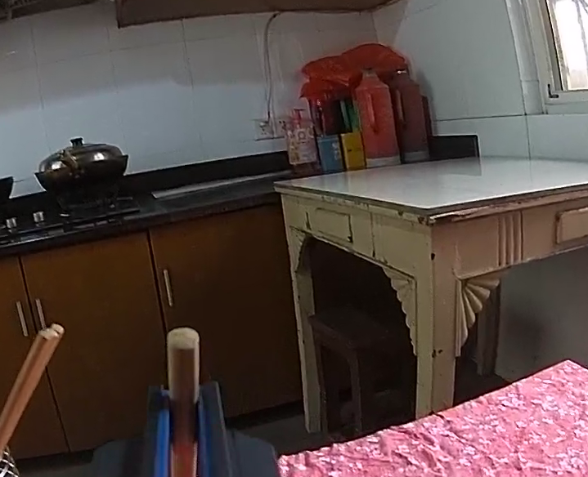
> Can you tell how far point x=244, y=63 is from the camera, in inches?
Somewhere near 73 in.
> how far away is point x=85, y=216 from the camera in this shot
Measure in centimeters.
137 cm, roughly.
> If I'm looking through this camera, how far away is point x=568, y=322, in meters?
Somewhere near 1.35 m.
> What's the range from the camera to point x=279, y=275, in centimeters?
Its depth is about 145 cm.
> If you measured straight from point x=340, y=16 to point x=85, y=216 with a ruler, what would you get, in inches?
Best guess: 53 in.
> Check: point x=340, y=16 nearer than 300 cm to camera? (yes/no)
Yes
